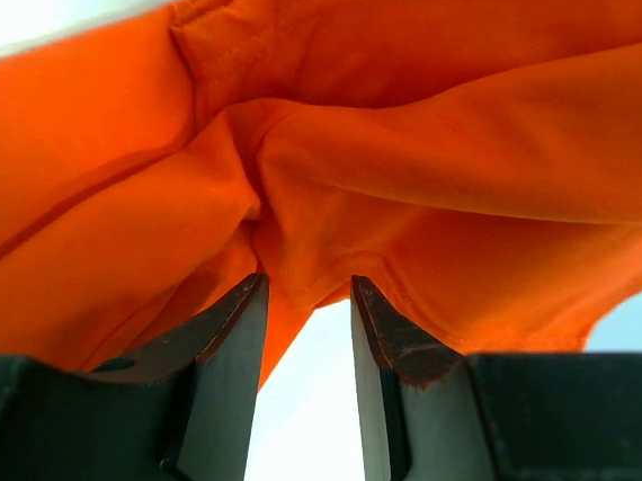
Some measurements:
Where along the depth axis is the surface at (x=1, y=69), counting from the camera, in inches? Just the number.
4.1
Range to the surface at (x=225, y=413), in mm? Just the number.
91
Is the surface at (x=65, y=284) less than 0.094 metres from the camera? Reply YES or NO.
NO
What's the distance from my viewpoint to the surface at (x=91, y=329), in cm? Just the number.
12.8
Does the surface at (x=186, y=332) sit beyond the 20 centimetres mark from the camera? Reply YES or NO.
NO
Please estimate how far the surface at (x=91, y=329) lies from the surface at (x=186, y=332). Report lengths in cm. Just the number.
5.1
